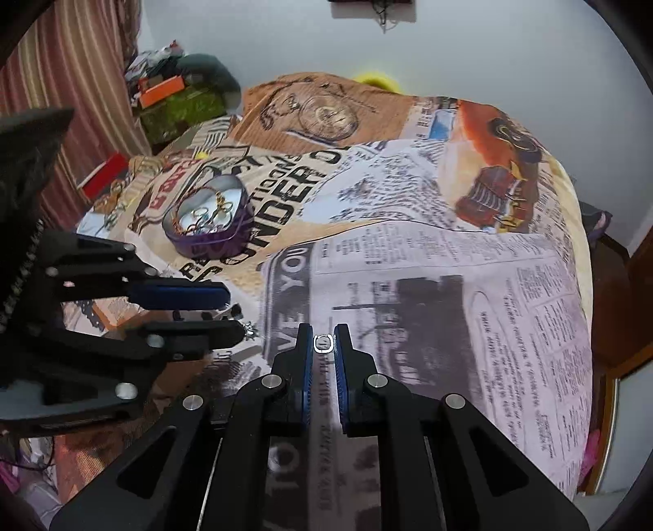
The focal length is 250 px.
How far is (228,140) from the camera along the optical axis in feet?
1.578

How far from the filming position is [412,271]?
0.170 meters

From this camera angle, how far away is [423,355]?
0.461 feet

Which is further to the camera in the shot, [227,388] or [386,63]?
[386,63]

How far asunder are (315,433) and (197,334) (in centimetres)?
7.4

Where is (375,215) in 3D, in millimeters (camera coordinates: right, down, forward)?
(50, -47, 210)

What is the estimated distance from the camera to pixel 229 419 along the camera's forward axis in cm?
6.1

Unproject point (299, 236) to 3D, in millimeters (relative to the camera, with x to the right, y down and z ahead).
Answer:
(-17, -31, 233)

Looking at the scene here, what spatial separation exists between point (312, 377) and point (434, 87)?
1.374 m

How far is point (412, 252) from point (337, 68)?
1.364m

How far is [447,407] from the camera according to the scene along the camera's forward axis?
62 mm

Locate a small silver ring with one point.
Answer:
(324, 343)

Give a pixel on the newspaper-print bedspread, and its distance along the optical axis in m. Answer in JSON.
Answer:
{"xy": [449, 286], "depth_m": 0.166}

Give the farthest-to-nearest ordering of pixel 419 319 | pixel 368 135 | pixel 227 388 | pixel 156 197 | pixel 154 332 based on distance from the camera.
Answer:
pixel 368 135, pixel 156 197, pixel 419 319, pixel 227 388, pixel 154 332

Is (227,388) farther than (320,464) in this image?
Yes

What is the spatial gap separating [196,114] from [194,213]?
4.900 feet

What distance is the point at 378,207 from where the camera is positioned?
0.228 m

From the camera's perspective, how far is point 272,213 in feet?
0.864

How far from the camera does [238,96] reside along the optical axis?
1.369 metres
